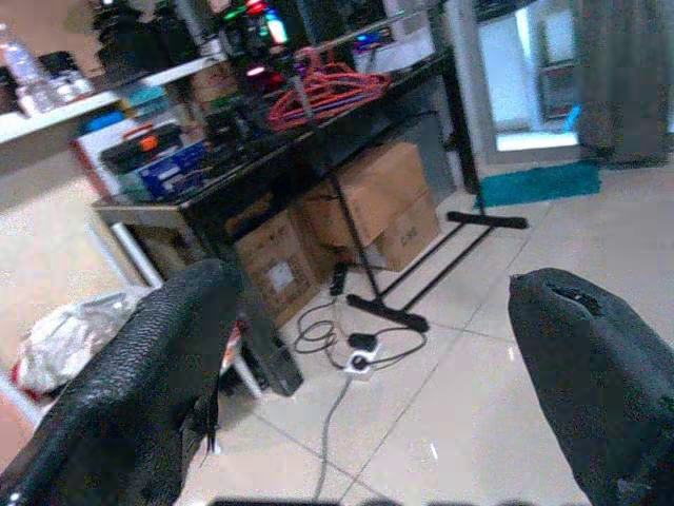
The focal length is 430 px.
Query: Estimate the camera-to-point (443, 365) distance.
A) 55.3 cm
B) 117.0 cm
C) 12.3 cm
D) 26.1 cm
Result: B
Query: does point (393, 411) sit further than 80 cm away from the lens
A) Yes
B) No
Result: A
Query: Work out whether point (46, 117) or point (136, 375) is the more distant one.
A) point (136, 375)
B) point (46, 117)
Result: B
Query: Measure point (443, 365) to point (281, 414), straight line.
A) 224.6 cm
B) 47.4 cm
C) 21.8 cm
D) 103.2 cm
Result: B
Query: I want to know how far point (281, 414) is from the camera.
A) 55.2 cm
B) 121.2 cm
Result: B
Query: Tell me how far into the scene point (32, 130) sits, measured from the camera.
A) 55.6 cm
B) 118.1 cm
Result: B
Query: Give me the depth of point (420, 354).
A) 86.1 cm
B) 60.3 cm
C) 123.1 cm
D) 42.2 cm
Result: C
